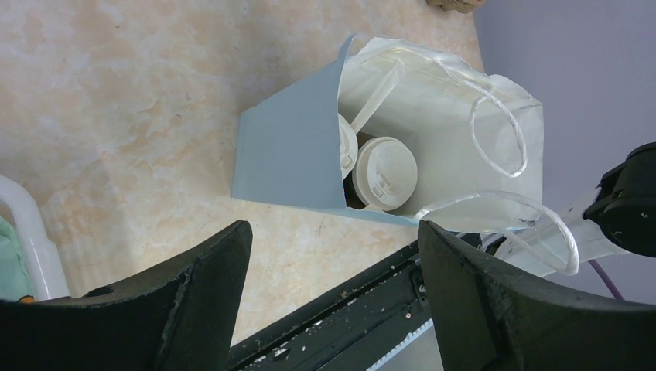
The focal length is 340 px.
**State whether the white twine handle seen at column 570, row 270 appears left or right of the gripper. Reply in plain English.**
To grasp the white twine handle seen at column 570, row 270, the jaws have to slide right.

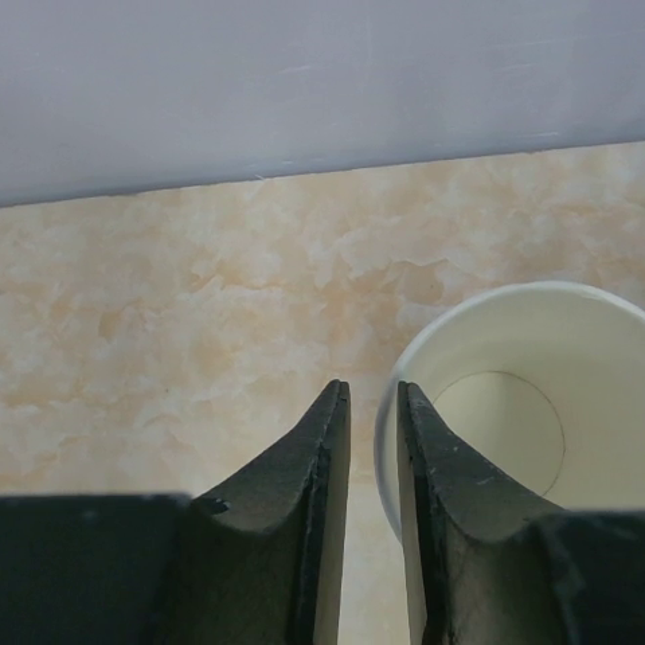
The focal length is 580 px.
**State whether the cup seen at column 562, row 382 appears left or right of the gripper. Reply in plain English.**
To grasp the cup seen at column 562, row 382, the jaws have to slide right.

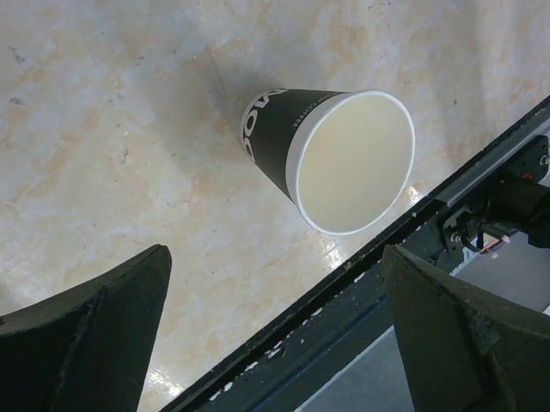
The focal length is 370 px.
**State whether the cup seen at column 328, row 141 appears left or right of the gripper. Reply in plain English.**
To grasp the cup seen at column 328, row 141, the jaws have to slide right.

